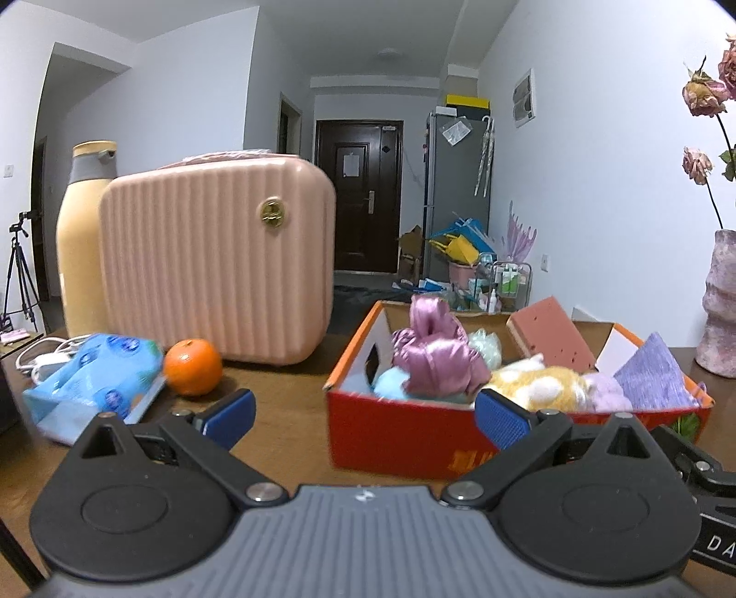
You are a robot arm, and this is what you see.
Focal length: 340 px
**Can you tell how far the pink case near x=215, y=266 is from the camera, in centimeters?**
34.4 cm

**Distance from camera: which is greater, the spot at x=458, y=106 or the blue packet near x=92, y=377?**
the spot at x=458, y=106

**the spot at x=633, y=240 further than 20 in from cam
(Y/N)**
Y

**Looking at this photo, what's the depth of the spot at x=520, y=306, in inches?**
74.7 in

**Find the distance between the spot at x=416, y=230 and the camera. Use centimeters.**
421.0 cm

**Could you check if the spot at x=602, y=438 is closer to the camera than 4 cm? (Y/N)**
N

